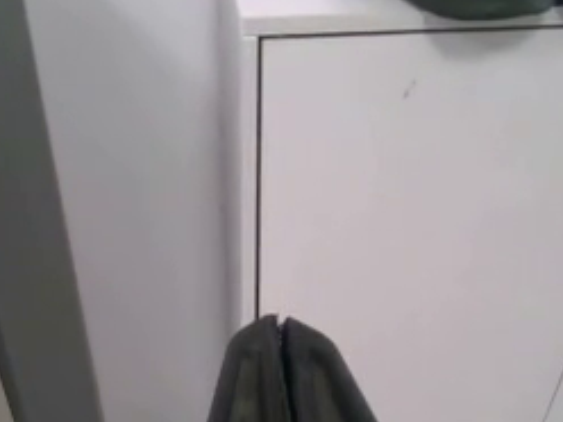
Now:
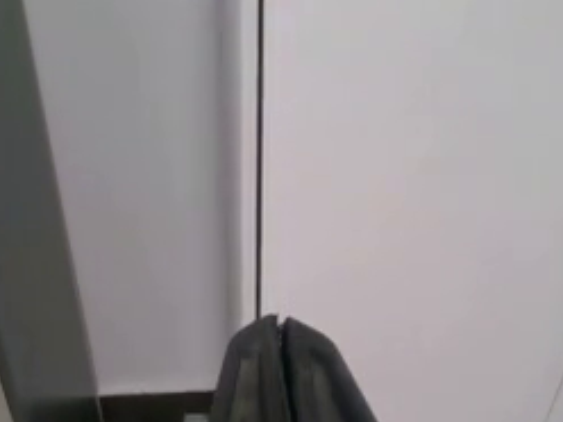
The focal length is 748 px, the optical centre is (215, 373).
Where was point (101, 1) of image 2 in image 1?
[120, 152]
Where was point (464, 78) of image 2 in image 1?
[422, 281]
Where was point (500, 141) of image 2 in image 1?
[454, 323]
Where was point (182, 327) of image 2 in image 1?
[188, 409]
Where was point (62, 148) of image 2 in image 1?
[84, 266]
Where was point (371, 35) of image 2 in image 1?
[346, 255]
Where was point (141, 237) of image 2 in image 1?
[153, 336]
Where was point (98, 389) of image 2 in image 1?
out of view
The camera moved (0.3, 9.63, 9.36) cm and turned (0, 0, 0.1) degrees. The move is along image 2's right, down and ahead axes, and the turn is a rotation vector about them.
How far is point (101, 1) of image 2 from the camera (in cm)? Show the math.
Match in image 1: (120, 152)
Lens distortion: small
Corrected for the turn = (120, 152) rotated by (0, 0, -0.1) degrees = (120, 152)
Disparity in y = 152 - 1 = 151 px
Pixels from centre = 152 - 373 = -221 px
Depth = (focal length * move down - pixels from centre * move ahead) / disparity = (748 * 9.63 - (-221) * 9.36) / 151 = (7203.24 - (-2068.56)) / 151 = 9271.8 / 151 = 61.4 cm
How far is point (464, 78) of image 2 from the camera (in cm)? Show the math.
Match in image 1: (422, 281)
Lens distortion: small
Corrected for the turn = (422, 281) rotated by (0, 0, -0.1) degrees = (422, 281)
Disparity in y = 281 - 78 = 203 px
Pixels from centre = 281 - 373 = -92 px
Depth = (focal length * move down - pixels from centre * move ahead) / disparity = (748 * 9.63 - (-92) * 9.36) / 203 = (7203.24 - (-861.12)) / 203 = 8064.36 / 203 = 39.7 cm
